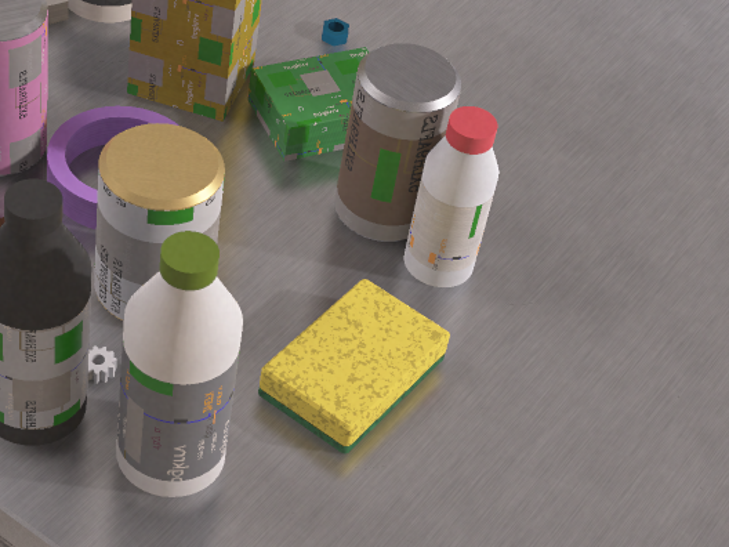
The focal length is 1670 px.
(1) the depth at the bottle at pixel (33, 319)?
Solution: Around 87.8 centimetres.
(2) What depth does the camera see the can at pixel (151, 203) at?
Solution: 95.1 centimetres, roughly.
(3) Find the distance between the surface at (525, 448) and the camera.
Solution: Roughly 100.6 centimetres from the viewpoint.
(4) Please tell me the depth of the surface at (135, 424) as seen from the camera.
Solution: It's 90.9 centimetres away.
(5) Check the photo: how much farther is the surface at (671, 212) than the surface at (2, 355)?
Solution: 27.0 centimetres behind.
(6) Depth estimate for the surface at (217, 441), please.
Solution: 92.7 centimetres from the camera.
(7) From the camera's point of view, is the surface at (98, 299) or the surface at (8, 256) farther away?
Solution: It's the surface at (98, 299).
